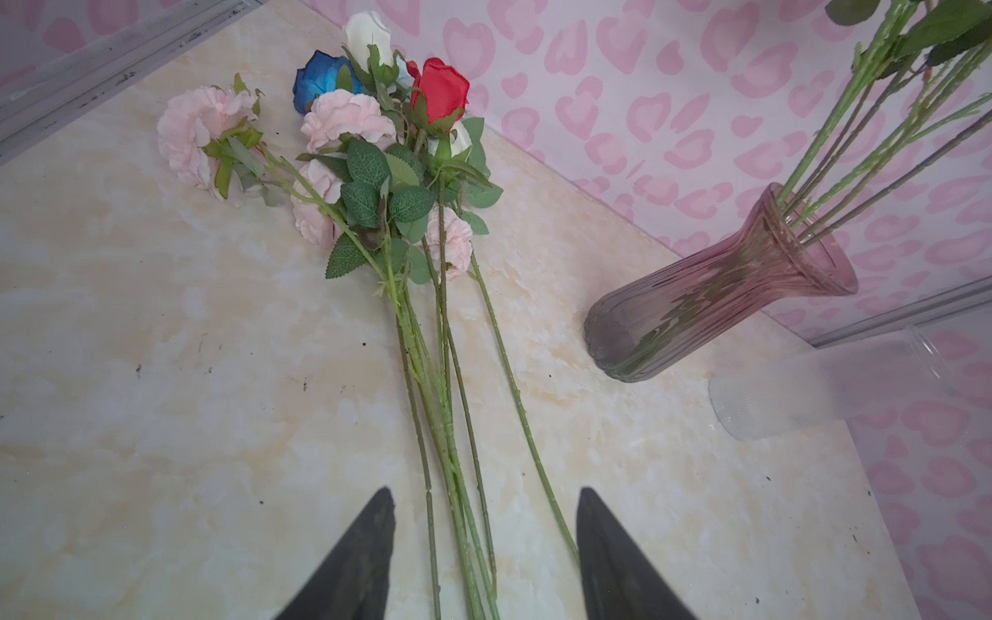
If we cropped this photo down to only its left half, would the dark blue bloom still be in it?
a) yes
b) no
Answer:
a
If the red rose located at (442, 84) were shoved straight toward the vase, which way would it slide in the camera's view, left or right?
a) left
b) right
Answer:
b
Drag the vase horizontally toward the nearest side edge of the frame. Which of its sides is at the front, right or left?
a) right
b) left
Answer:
a
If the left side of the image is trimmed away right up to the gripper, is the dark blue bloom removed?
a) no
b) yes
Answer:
b
